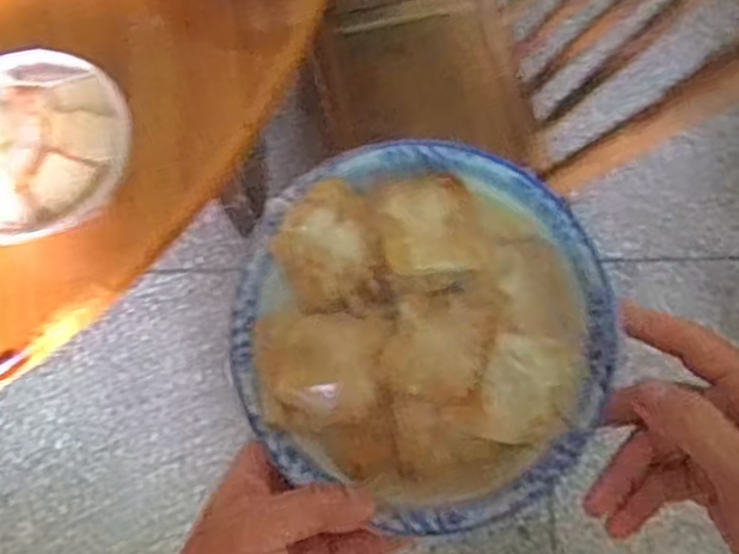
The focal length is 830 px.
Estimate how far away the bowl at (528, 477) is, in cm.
38.7
